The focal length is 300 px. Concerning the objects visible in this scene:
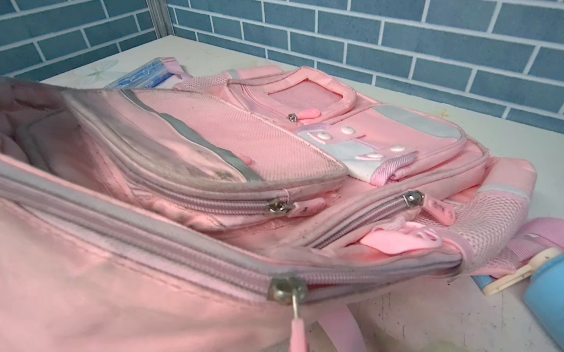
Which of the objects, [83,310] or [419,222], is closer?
[83,310]

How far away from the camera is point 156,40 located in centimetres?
74.9

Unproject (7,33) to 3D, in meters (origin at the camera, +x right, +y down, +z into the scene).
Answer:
(-0.496, -0.240, 0.592)

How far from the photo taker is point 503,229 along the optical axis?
0.599 ft

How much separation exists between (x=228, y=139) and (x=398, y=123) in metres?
0.182

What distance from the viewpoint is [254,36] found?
2.198 ft

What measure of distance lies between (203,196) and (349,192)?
11.7cm

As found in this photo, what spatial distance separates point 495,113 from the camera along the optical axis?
0.457 meters

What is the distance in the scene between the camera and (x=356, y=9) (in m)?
0.512

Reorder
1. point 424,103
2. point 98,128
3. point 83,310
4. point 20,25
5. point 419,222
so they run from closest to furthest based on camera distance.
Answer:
point 83,310, point 419,222, point 98,128, point 424,103, point 20,25

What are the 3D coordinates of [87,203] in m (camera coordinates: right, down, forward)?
(-0.070, 0.010, 0.111)

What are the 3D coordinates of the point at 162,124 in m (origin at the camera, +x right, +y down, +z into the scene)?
(-0.096, -0.038, 0.252)

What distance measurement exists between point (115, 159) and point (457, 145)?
0.273 metres

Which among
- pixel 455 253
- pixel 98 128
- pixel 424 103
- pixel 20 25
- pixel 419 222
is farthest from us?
pixel 20 25

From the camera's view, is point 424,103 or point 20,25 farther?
point 20,25

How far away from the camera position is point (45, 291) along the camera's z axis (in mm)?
103

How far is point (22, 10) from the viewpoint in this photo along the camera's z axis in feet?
1.971

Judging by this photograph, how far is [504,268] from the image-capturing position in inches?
8.74

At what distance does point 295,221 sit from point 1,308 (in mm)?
137

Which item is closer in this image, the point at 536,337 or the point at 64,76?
the point at 536,337

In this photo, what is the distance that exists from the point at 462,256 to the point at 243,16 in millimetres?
641

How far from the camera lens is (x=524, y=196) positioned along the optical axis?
0.205 meters

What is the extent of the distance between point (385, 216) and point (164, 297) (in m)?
0.135
